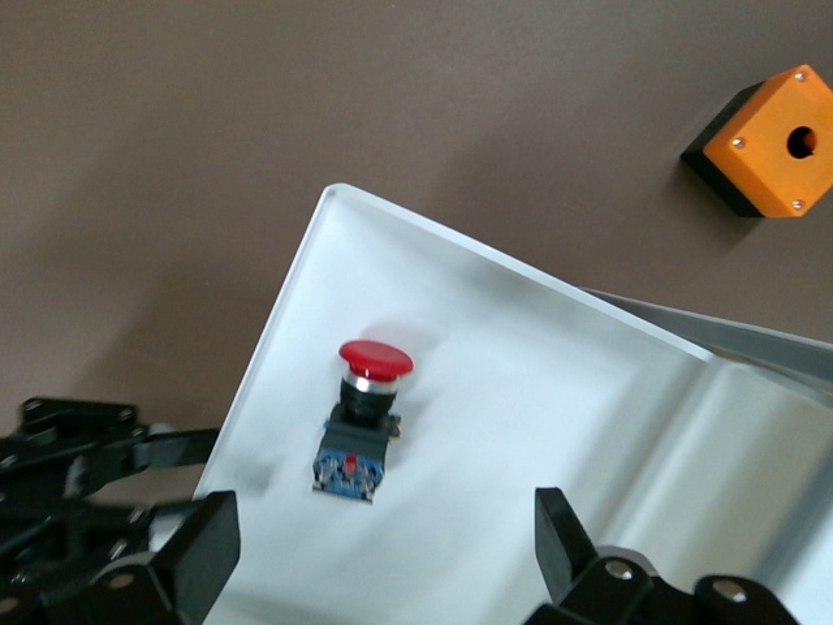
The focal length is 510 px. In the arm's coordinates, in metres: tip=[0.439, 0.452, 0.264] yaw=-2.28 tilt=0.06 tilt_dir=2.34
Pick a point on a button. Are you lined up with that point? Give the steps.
Button: at (362, 419)
Where the gripper would land: (397, 398)
Offset right in the picture ≈ -0.018 m
Offset up in the picture ≈ -0.009 m
Picture right, in the arm's axes = (cos(yaw), sin(yaw)) = (cos(-2.28), sin(-2.28)) = (-0.651, -0.759)
Picture up, in the arm's axes = (-sin(yaw), cos(yaw)) = (0.759, -0.651)
Move = offset right × picture right + offset up × picture up = -0.018 × (-0.651, -0.759) + (-0.009) × (0.759, -0.651) = (0.005, 0.020) m
New position = tip + move = (0.439, 0.452) + (0.005, 0.020) = (0.444, 0.472) m
Distance to move = √(0.005² + 0.020²) = 0.021 m
Lined up (within 0.02 m)? 0.021 ≥ 0.02, so no
